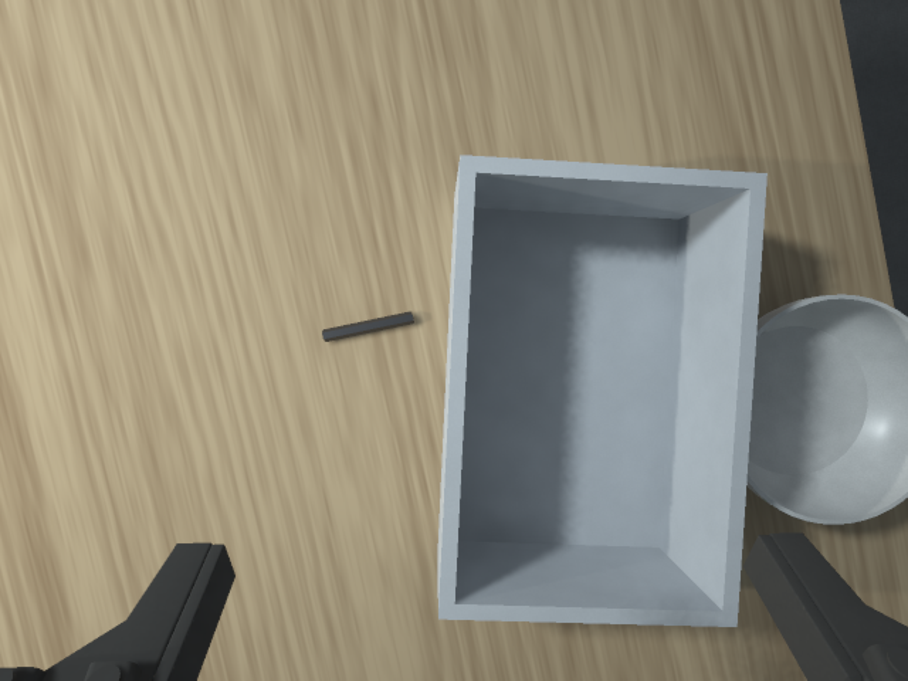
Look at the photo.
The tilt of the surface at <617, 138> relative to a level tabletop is 0°.
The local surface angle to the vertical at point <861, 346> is 45°.
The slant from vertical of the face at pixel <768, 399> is 90°.
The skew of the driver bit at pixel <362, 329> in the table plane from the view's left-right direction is 12°.
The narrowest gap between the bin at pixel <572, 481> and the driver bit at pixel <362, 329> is 20 millimetres.
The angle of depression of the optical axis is 87°.
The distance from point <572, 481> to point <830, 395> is 164 millimetres.
